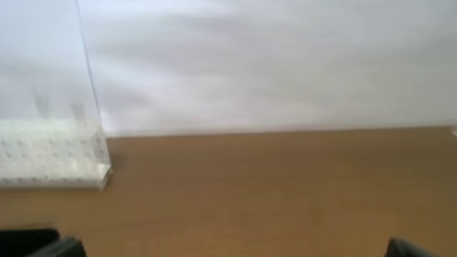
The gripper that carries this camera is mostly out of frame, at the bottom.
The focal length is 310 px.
**Advance the TCP 20 inches along its approach direction: would it remain short of the rack seen at (37, 156)? True or false?**
False

**How far must the arm move sideways so the gripper is aligned with the rack seen at (37, 156)?**
Left: 11.9 inches

